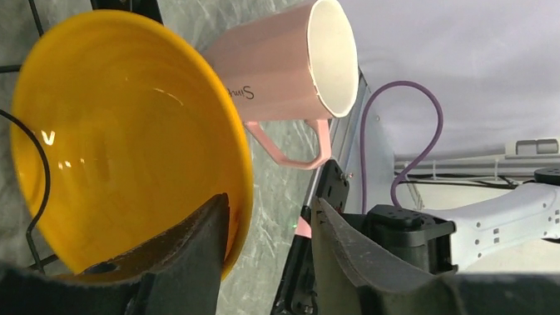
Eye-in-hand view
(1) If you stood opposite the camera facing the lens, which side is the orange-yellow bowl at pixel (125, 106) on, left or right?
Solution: Right.
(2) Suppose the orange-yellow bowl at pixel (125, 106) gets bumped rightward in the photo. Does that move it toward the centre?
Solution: Yes.
